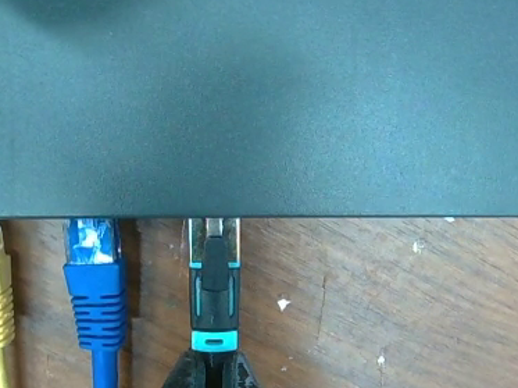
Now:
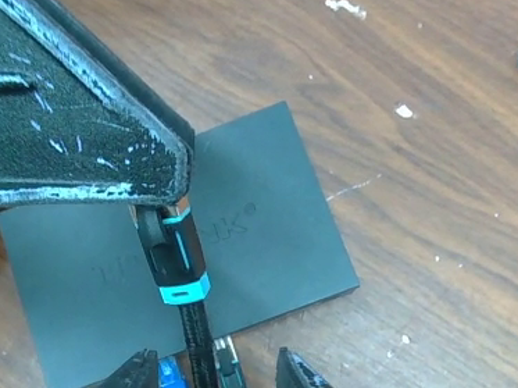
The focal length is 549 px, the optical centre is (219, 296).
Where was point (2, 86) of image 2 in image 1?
moved
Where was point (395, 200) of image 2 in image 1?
out of view
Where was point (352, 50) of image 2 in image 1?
out of view
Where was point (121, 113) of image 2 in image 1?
moved
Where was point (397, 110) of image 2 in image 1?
out of view
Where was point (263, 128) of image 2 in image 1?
out of view
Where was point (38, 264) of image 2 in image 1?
out of view
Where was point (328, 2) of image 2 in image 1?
out of view
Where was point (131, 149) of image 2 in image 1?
moved
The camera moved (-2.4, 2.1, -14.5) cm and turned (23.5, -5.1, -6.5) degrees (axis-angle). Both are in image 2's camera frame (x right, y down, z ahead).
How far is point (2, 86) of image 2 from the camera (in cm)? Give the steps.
Match in image 1: it moved, so can't triangulate
Depth ≈ 10.0 cm
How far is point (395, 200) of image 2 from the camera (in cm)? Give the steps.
Match in image 1: out of view, so can't triangulate
Depth ≈ 28.4 cm
